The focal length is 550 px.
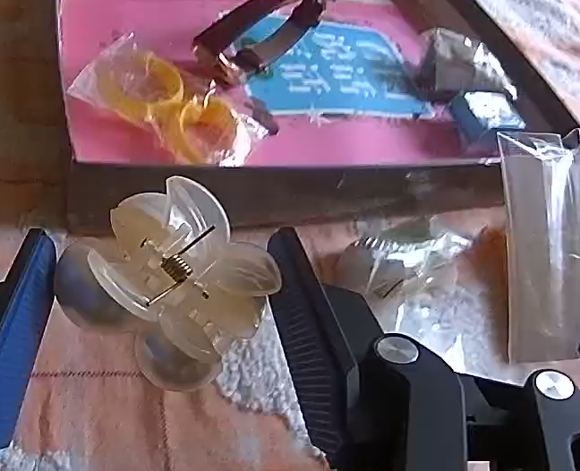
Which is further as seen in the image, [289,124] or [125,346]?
[289,124]

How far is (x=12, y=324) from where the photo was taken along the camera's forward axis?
83 mm

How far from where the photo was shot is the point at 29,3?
0.843 ft

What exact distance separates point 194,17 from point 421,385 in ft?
0.890

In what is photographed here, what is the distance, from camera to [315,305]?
97 mm

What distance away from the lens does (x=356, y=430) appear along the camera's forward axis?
0.076m

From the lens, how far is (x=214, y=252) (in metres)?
0.116

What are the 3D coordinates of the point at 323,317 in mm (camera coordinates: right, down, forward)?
(6, 14, 95)

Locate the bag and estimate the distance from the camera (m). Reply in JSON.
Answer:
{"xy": [553, 249], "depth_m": 0.181}

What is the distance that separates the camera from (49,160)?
0.207 m

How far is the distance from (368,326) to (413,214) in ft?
0.598

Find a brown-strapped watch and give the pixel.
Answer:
[262,29]

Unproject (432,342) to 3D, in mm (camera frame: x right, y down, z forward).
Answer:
(64, 48, 236)

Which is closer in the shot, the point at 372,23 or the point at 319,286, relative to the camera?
the point at 319,286

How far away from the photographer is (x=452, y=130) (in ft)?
1.046

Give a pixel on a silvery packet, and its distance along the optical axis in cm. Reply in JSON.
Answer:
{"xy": [455, 65], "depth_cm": 32.2}

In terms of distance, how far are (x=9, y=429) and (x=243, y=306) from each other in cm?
5.6

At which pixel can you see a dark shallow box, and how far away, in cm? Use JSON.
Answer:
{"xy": [294, 195], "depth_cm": 21.6}

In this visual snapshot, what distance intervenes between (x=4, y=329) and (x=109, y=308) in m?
0.026

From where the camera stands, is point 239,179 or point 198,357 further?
point 239,179

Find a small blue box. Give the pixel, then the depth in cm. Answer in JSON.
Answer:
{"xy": [481, 115], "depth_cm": 29.7}

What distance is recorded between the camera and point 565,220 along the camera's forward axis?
7.22 inches
